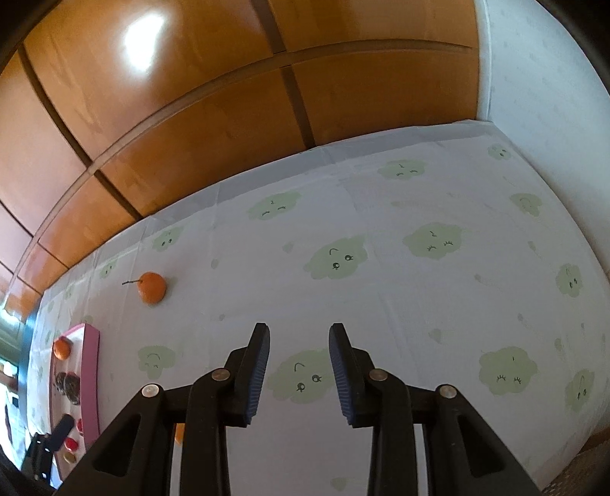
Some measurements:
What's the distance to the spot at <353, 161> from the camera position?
12.7 inches.
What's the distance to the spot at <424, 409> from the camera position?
2.3 inches.
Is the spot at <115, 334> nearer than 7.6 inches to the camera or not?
No.
